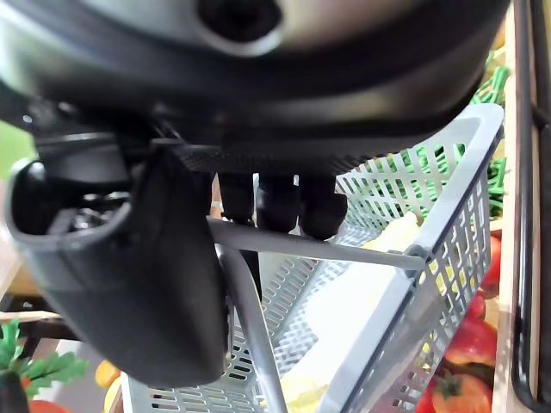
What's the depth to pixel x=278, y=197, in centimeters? It's about 11.7 cm away.
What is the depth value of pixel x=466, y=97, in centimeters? It's 5.9 cm away.
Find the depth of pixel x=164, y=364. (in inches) It's roughly 3.0 in from the lens.
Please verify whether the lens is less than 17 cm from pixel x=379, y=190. No.
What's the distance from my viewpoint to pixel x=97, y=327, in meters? Its depth is about 0.060 m.
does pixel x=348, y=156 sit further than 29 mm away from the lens Yes.
